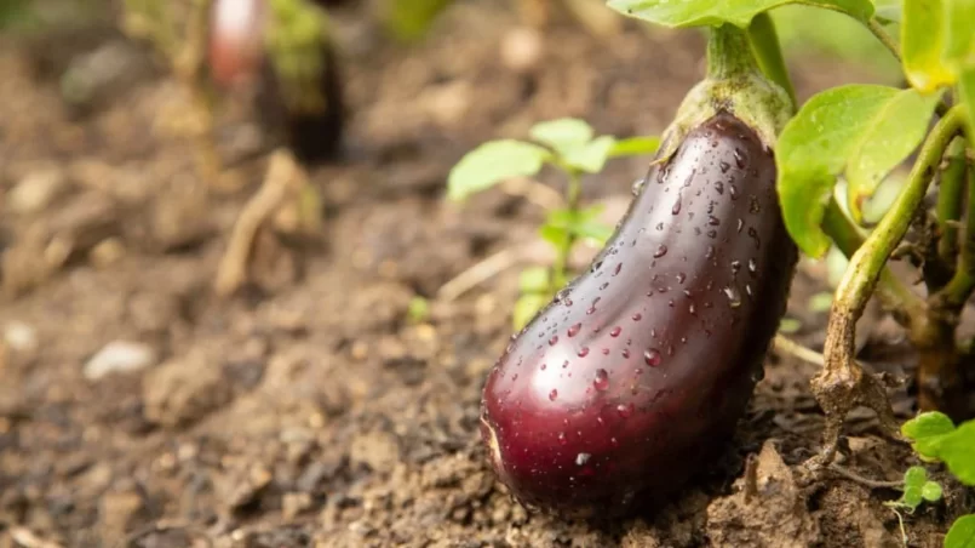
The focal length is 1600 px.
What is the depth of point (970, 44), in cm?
47.0
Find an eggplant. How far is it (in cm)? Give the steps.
Position in the image: (648, 335)
Opposite edges: (539, 506), (768, 149)
Size in pixels = √((768 - 539)² + (506 - 149)²) = 424 px
Actual size ≈ 14.9 cm
Depth = focal length × actual size / size in pixels = 1600 × 14.9 / 424 = 56.2 cm
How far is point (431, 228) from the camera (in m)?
0.95
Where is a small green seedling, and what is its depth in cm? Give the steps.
Position in the image: (558, 222)
Opposite edges: (517, 329), (563, 118)
Size in pixels = √((563 - 517)² + (329 - 118)²) = 216 px
Actual size ≈ 9.3 cm
Depth = focal length × actual size / size in pixels = 1600 × 9.3 / 216 = 68.9 cm
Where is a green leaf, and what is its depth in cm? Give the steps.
Position in the image: (821, 155)
Opposite edges: (790, 233), (852, 85)
Size in pixels = √((852 - 790)² + (233 - 85)²) = 160 px
Actual size ≈ 5.2 cm
Depth = focal length × actual size / size in pixels = 1600 × 5.2 / 160 = 52.0 cm
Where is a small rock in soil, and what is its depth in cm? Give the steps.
Position in the image: (184, 390)
Opposite edges: (145, 405), (222, 376)
Size in pixels = √((222 - 145)² + (405 - 376)²) = 82 px
Actual size ≈ 4.0 cm
Depth = focal length × actual size / size in pixels = 1600 × 4.0 / 82 = 78.0 cm
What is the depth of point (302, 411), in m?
0.75
